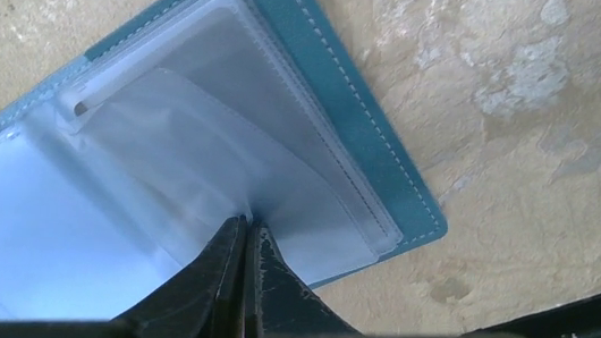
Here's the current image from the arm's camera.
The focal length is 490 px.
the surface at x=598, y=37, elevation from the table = 0mm
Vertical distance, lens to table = 125mm
